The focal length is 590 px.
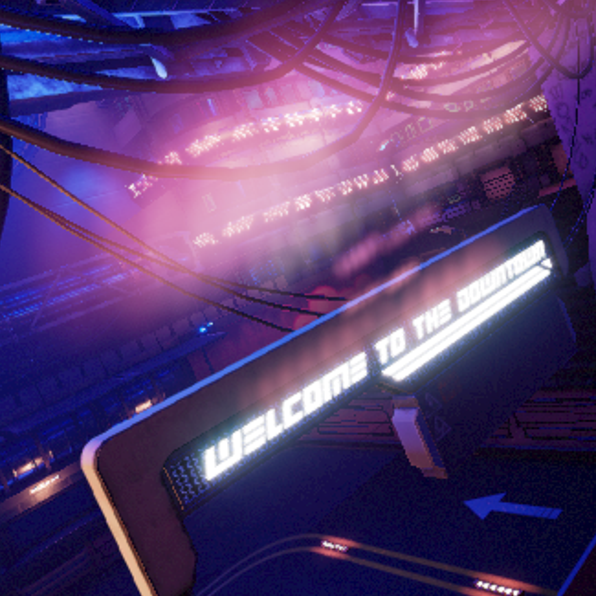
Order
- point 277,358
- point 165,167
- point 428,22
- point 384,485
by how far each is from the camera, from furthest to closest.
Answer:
point 384,485, point 428,22, point 165,167, point 277,358

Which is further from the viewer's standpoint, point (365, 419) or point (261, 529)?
point (365, 419)

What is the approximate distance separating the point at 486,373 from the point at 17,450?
2404cm

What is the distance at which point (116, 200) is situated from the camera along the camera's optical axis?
1490 inches

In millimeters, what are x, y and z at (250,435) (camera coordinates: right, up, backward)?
(-282, -901, -4039)

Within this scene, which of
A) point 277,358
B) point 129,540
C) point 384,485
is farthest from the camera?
point 384,485

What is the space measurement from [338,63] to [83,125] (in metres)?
33.1

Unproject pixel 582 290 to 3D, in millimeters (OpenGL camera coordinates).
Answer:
(10792, 289, -20848)

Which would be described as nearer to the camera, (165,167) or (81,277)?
(165,167)

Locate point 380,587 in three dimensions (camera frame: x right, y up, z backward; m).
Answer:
(2.02, -6.70, -13.86)

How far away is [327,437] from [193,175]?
20753 mm

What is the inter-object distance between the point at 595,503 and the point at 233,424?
12200 mm

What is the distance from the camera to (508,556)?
12680mm

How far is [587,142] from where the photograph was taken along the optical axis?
15.7 metres

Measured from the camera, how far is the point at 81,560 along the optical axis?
22180 mm

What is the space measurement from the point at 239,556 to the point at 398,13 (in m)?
16.4

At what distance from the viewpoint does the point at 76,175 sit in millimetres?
36813

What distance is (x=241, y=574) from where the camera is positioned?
17.5 meters

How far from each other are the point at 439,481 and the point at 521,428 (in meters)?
3.09

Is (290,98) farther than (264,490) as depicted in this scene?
Yes

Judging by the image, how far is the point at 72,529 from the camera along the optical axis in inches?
1013

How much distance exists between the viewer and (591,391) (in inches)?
703

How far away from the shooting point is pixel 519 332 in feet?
18.7
